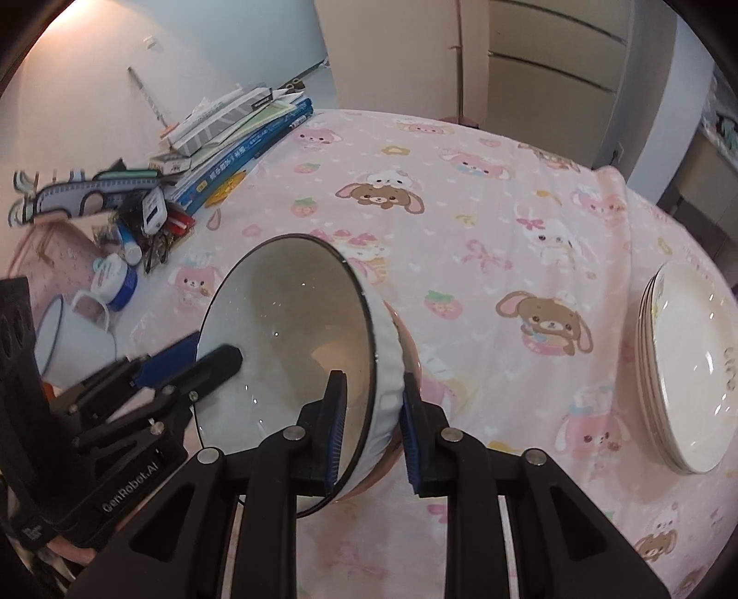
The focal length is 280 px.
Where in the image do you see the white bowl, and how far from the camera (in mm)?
(286, 336), 143 mm

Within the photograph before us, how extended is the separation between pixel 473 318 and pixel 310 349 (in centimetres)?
12.9

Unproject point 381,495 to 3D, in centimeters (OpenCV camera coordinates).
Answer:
(0.9, 12.4, 15.9)

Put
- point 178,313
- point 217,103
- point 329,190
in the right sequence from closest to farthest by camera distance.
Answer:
point 178,313, point 329,190, point 217,103

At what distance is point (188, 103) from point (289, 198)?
7.435ft

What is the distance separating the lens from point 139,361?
0.128 metres

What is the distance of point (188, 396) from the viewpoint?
111 mm

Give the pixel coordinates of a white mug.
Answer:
(69, 341)

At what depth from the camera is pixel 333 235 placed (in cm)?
26.4

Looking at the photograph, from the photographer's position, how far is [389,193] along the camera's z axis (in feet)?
0.924

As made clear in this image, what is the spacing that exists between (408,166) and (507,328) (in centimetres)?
21.6

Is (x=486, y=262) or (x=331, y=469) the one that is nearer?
(x=331, y=469)

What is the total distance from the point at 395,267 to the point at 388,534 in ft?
0.685

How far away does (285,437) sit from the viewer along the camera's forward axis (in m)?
0.074

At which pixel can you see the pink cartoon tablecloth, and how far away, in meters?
(485, 221), 0.250 meters

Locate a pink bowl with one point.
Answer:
[408,341]

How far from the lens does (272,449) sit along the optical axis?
69 millimetres

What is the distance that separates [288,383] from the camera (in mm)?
142

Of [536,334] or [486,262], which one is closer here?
[536,334]

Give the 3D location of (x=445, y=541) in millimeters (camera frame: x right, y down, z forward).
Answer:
(52, 156, 136)

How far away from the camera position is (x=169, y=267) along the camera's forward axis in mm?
283
